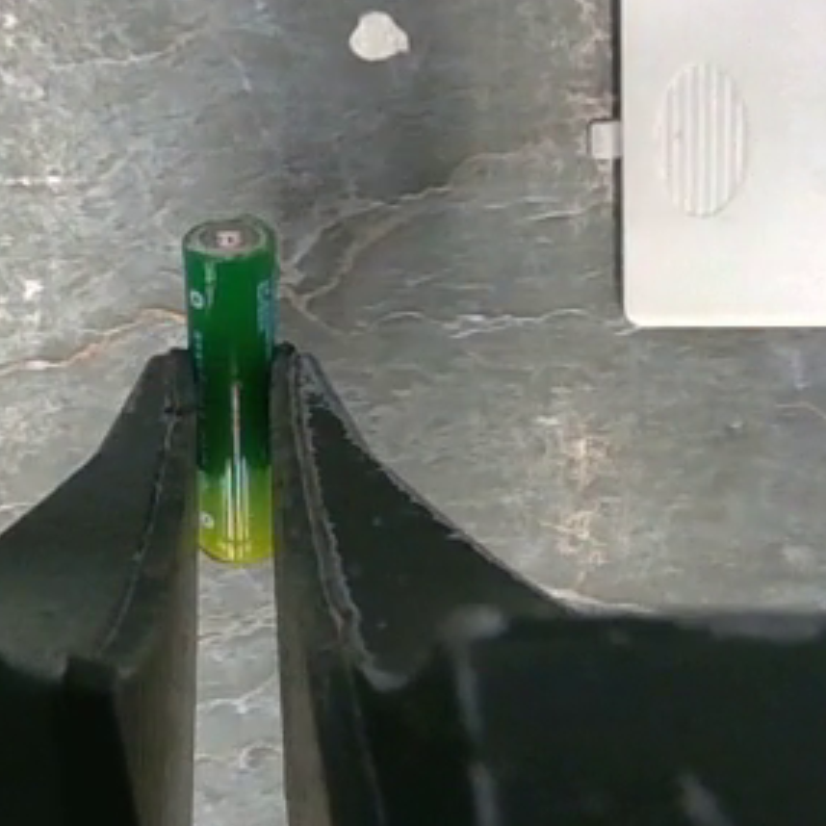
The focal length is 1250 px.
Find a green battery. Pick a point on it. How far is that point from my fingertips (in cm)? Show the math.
Where the fingertips would meet: at (239, 381), depth: about 14.9 cm
Green battery: at (226, 249), depth: about 13.7 cm
Ahead = object depth - fingertip depth = 13.7 - 14.9 = -1.2 cm
Right of the fingertips: about -0.1 cm
Down from the fingertips: about -1.6 cm
Straight-line distance = sqrt(ahead^2 + right^2 + down^2) = sqrt((-1.2)^2 + (-0.1)^2 + (-1.6)^2) = 2.0 cm
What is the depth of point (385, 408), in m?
0.173
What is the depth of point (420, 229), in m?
0.166
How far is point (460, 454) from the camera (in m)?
0.174
